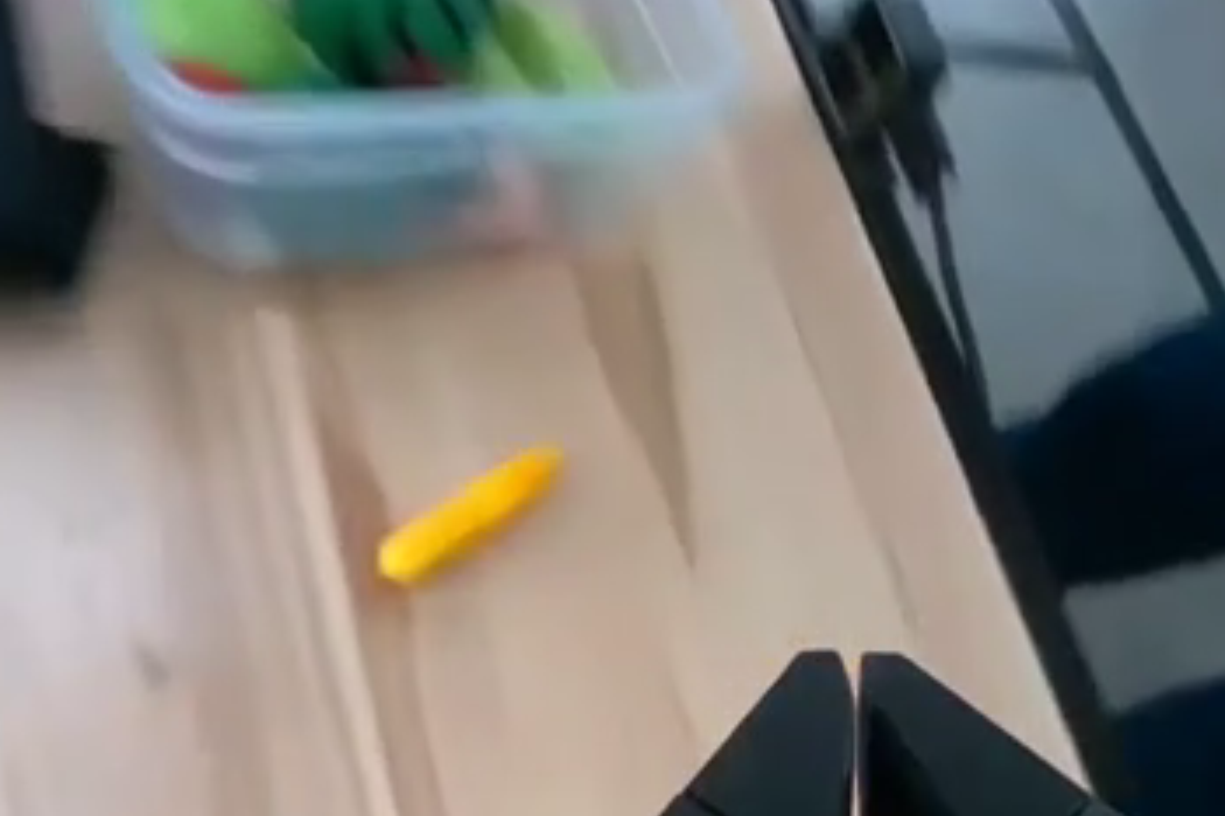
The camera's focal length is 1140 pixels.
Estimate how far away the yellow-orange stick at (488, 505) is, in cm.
34.3
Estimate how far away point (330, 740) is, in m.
0.295
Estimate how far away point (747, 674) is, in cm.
35.9
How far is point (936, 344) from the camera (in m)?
0.459
